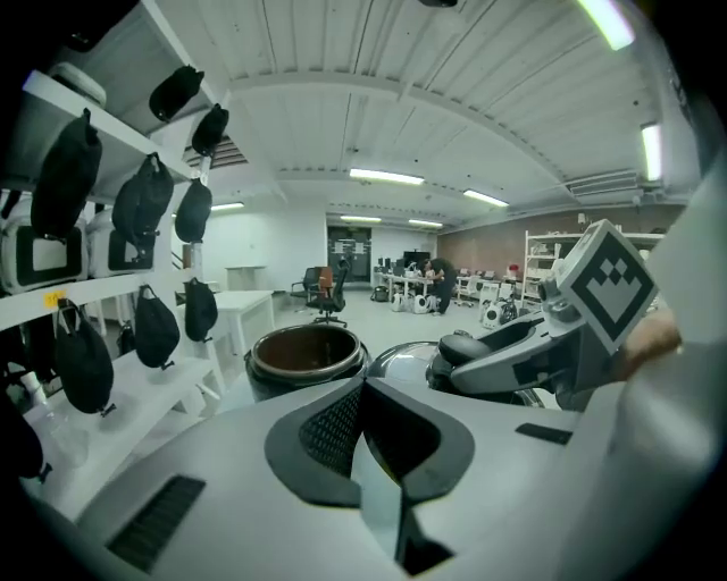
Operator: Estimate the camera's range to the surface at <250, 323>.
(A) 2.7 m (B) 5.8 m
Robot: A
Operator: Estimate depth: the surface at <401, 252>.
(A) 13.2 m (B) 20.9 m (C) 8.3 m (D) 5.3 m
Robot: D
Operator: What's the distance from my viewpoint to the surface at <458, 297>?
(A) 2.2 m (B) 1.1 m (C) 9.6 m (D) 4.6 m
Robot: D
Operator: quick check: the surface at <300, 358> or the surface at <362, 330> closer to cam?
(A) the surface at <362, 330> (B) the surface at <300, 358>
Robot: B
